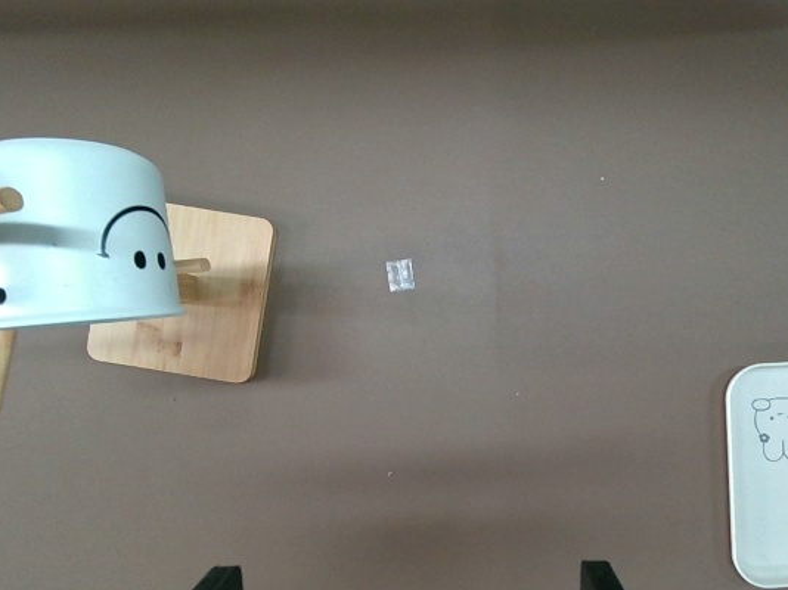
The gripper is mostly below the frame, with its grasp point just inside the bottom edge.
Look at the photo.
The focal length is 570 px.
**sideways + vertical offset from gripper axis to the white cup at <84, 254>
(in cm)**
In the gripper's frame, pointing the fingers straight at the white cup at <84, 254> calls for a shift of 16.7cm to the left and 10.3cm up.

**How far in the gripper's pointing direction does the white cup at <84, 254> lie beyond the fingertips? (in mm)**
I'd say 118mm.

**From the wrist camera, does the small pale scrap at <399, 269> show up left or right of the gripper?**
left

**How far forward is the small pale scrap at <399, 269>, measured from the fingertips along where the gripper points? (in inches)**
Approximately 15.9in.

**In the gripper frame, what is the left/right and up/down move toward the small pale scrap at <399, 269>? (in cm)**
The gripper should go 4.2cm to the left and 11.6cm up.

